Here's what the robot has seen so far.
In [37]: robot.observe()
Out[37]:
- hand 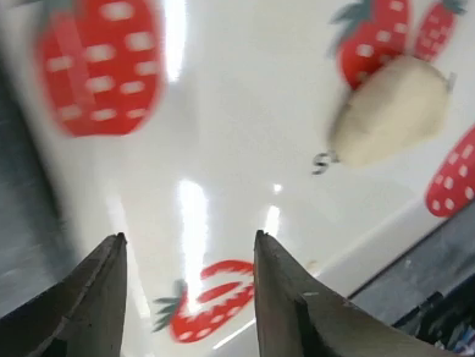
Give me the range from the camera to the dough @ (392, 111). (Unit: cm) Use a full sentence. The distance between the camera and the dough @ (392, 111) comes out to 24.3 centimeters.
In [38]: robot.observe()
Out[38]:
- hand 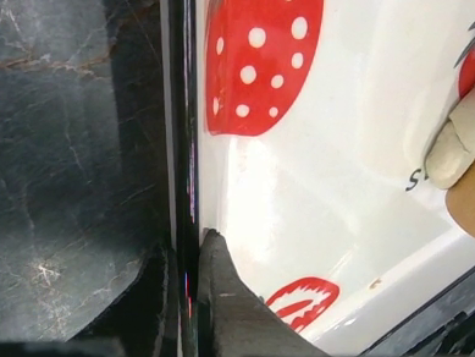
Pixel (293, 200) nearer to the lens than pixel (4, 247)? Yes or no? No.
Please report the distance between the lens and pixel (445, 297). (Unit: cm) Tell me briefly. Pixel (445, 297) sits 38.4 centimeters from the camera.
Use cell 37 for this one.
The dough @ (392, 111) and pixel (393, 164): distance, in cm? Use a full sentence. Measured point to point, the dough @ (392, 111) and pixel (393, 164) are 6.6 centimeters apart.
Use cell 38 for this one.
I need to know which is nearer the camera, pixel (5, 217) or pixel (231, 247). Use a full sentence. From the camera's viewpoint, the closer of pixel (5, 217) and pixel (231, 247) is pixel (5, 217).
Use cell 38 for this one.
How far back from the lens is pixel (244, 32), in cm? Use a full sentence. From where the picture was taken, pixel (244, 32) is about 12.3 centimeters away.
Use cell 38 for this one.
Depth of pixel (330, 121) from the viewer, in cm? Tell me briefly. From the lens, pixel (330, 121) is about 16.6 centimeters away.
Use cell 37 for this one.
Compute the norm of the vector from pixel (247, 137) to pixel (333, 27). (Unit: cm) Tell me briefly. Going straight from pixel (247, 137) to pixel (333, 27) covers 5.5 centimeters.
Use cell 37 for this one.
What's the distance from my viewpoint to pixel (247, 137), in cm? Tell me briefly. Pixel (247, 137) sits 20.8 centimeters from the camera.
